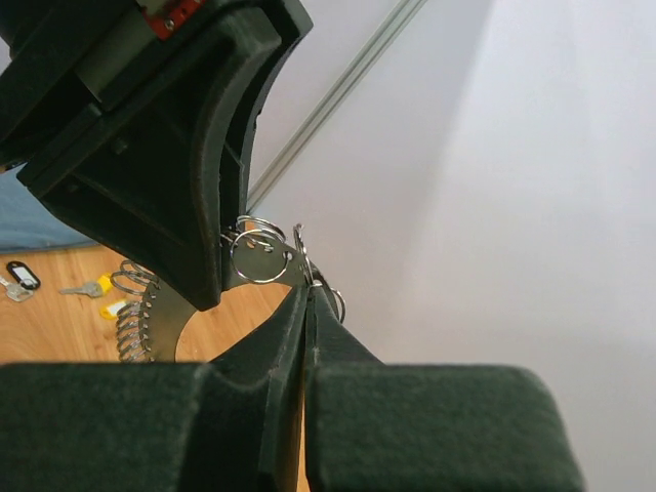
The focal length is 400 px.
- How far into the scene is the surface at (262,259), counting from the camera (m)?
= 0.159
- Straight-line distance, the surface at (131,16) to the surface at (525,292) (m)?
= 0.687
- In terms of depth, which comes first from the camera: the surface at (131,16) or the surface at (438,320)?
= surface at (131,16)
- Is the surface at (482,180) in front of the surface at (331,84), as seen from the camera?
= yes
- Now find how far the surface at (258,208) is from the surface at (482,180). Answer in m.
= 0.564
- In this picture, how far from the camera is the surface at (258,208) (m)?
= 1.046
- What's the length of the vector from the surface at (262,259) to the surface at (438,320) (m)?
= 0.634
